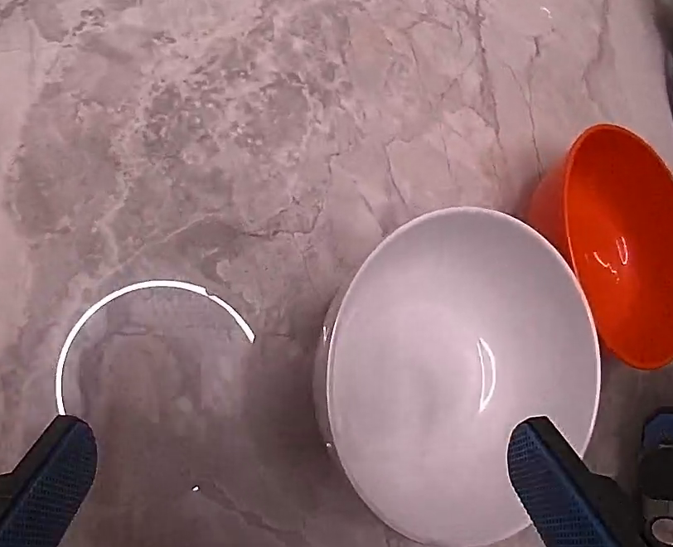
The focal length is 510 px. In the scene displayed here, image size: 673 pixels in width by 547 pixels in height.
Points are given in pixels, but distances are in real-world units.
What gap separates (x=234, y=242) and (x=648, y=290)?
212mm

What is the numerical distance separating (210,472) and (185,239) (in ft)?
0.277

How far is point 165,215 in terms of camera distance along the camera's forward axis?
0.583 ft

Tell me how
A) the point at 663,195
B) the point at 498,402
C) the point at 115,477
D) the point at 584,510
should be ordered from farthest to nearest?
the point at 663,195, the point at 498,402, the point at 115,477, the point at 584,510

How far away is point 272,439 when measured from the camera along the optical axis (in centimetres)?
17.7

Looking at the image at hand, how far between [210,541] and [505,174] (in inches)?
8.22

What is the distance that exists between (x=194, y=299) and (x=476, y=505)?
0.414 feet

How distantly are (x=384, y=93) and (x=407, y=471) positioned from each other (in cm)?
16.4

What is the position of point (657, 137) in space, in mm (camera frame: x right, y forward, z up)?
(234, 308, 97)

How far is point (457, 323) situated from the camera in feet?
0.693

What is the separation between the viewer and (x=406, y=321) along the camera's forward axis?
0.670 feet

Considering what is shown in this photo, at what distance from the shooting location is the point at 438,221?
160 mm

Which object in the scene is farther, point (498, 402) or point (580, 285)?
point (498, 402)

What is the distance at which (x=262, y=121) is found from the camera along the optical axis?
0.652 ft

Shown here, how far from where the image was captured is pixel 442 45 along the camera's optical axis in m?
0.243

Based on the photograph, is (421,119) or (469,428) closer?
(469,428)

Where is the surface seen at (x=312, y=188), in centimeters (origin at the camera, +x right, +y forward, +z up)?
(-0.9, 20.1, 3.4)

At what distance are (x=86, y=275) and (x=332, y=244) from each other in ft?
0.307

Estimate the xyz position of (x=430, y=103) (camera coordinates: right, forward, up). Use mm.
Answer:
(45, 232, 81)

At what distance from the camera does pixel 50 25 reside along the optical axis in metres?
0.172

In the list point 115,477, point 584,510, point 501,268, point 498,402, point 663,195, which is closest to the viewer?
point 584,510

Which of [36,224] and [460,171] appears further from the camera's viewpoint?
[460,171]

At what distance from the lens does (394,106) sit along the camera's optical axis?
0.223 m
